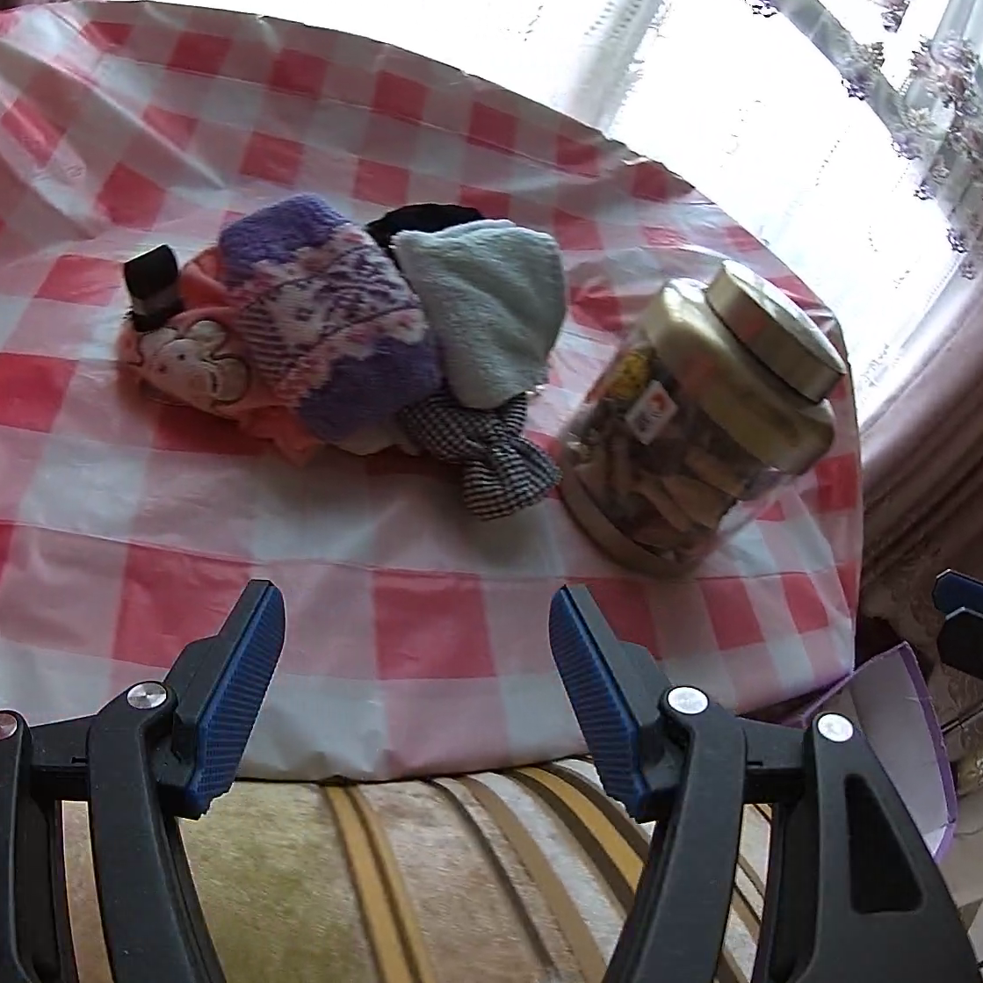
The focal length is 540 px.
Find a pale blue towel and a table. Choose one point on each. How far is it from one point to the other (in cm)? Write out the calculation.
Pale blue towel: at (495, 299), depth ≈ 27.9 cm
Table: at (247, 534), depth ≈ 23.8 cm
Difference across the image ≈ 16.8 cm
Depth difference = 27.9 − 23.8 = 4.1 cm
Distance = √(difference across the image² + depth difference²) = √(16.8² + 4.1²) = 17.3 cm
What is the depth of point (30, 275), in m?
0.292
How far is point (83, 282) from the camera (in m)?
0.307
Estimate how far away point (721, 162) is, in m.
0.683
